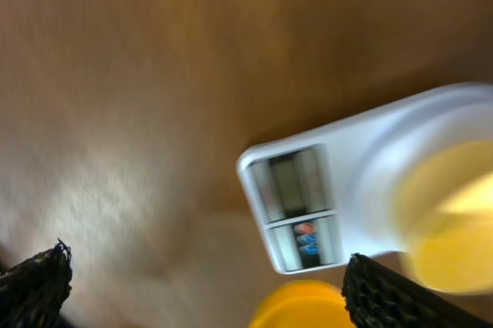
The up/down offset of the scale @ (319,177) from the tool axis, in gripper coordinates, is 4.1 cm down.
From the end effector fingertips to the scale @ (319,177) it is 16.7 cm.
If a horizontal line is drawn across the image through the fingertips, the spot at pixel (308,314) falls below it.
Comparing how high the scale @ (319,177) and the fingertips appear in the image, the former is higher.
